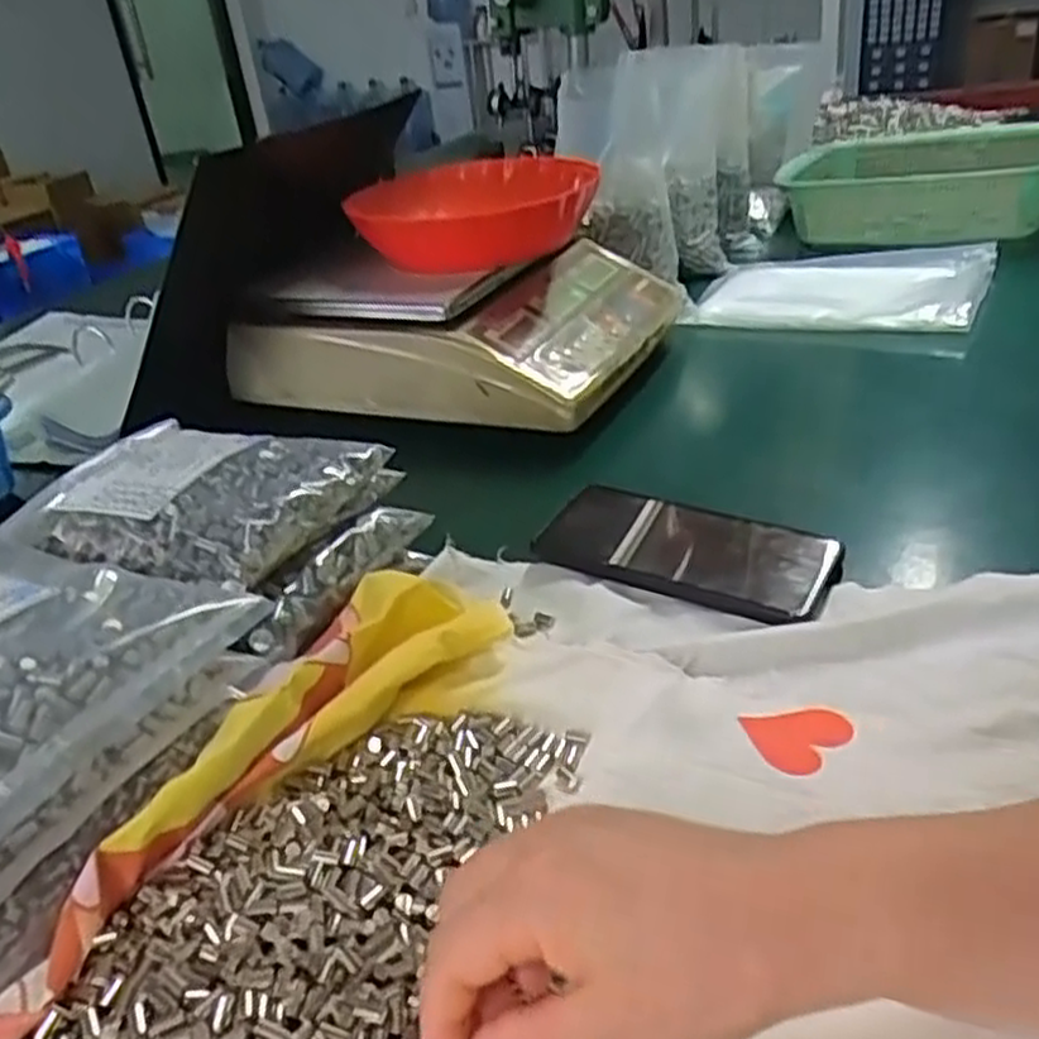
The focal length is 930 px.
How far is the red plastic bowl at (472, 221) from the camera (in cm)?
78.1
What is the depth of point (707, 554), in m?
0.519
